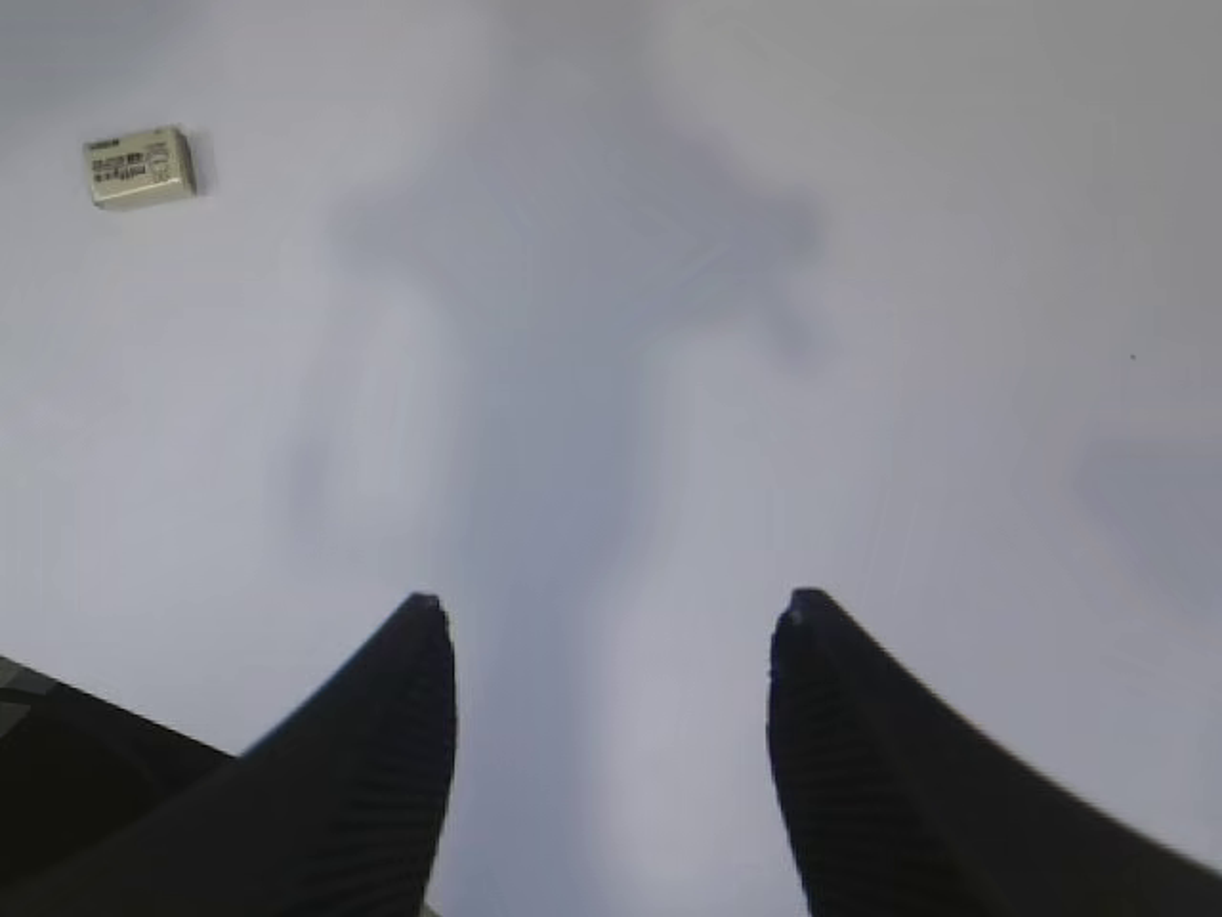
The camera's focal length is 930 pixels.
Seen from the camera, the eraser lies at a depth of 12.9 inches.
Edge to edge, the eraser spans 0.9 inches.
